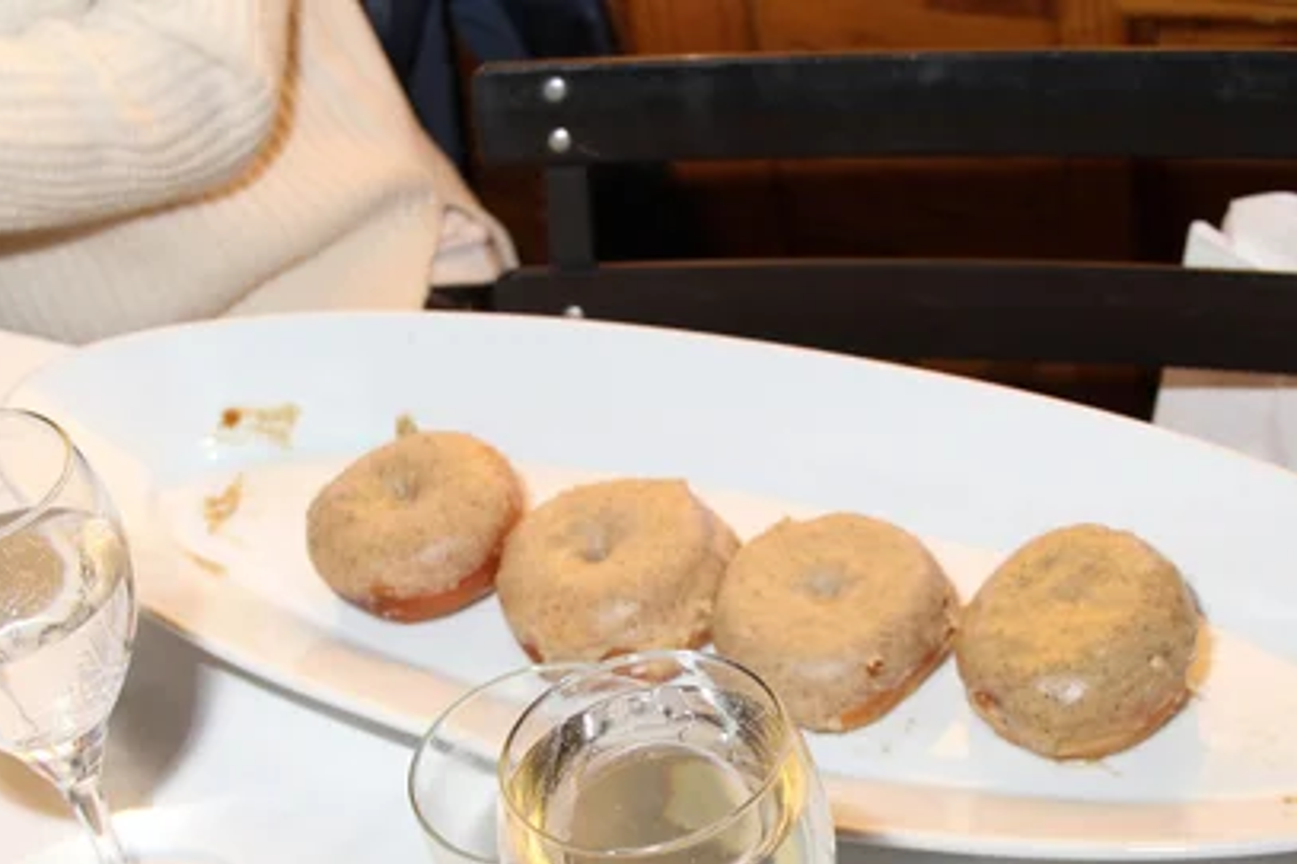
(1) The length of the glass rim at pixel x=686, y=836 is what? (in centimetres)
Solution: 7.4
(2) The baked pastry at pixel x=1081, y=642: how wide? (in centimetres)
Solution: 7.2
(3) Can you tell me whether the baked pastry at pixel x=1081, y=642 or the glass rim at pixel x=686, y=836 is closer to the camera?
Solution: glass rim
